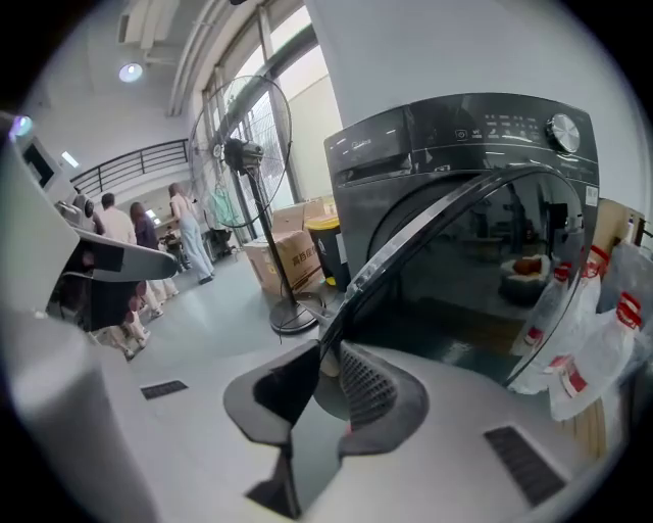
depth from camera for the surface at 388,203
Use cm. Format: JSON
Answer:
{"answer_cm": 30.5}
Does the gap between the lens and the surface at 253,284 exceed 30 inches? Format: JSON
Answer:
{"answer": true}
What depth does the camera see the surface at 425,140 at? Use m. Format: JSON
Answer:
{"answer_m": 0.201}
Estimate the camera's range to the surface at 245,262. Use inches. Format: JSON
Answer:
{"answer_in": 106.0}
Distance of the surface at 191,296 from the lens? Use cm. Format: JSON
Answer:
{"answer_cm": 188.2}
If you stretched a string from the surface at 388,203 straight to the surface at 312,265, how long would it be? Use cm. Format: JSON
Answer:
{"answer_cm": 126.1}
